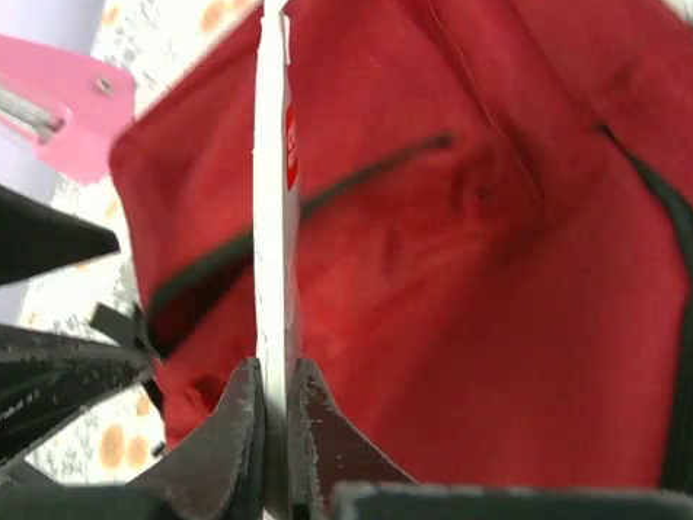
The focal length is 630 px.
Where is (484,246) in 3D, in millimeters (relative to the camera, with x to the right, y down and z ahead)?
(57, -5, 275)

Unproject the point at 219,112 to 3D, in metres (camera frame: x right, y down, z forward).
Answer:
(-0.085, -0.096, 0.414)

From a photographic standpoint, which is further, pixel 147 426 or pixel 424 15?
pixel 147 426

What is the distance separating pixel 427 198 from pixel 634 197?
0.086m

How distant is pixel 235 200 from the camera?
273mm

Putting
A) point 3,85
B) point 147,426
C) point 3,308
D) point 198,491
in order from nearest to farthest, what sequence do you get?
1. point 198,491
2. point 147,426
3. point 3,85
4. point 3,308

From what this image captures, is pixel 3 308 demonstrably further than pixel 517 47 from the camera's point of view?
Yes

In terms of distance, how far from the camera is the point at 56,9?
2.655ft

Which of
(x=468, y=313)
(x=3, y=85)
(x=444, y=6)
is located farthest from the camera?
(x=3, y=85)

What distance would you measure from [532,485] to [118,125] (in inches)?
21.52

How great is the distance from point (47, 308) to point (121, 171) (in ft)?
1.034

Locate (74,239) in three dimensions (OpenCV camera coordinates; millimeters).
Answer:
(-136, -10, 303)

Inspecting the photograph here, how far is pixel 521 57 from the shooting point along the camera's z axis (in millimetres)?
280

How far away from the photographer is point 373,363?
1.005ft

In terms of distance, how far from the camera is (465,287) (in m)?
0.279

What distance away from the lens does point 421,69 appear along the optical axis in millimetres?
291

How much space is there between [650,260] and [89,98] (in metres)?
0.554

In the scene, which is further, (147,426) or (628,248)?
(147,426)

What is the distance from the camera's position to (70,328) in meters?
0.614

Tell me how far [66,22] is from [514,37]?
0.732 m

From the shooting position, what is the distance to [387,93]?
28.8 cm

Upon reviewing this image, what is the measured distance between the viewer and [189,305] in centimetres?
30.4

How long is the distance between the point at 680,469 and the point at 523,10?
19.8cm
